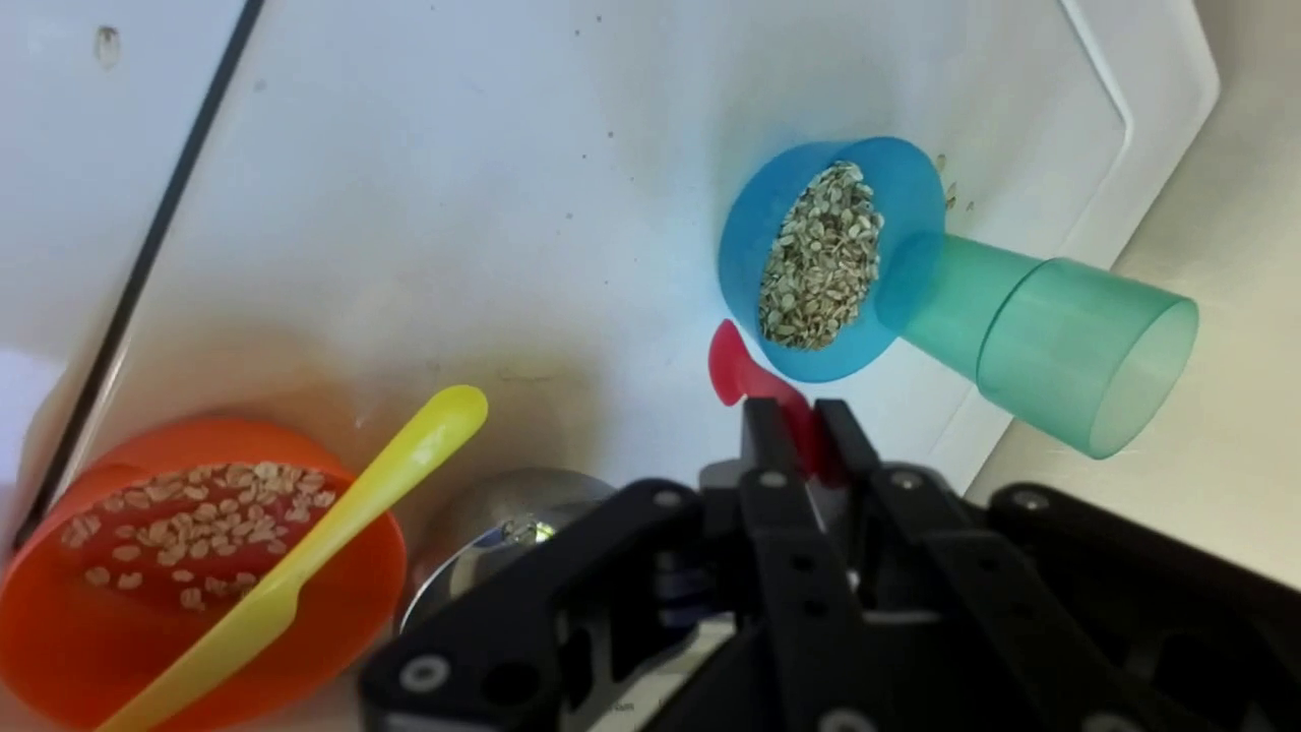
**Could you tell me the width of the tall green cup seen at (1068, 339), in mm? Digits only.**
77

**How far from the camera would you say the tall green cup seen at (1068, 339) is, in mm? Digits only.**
342

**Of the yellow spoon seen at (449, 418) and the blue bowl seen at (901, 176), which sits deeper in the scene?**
blue bowl

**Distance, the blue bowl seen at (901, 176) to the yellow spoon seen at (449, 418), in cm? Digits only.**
25.7

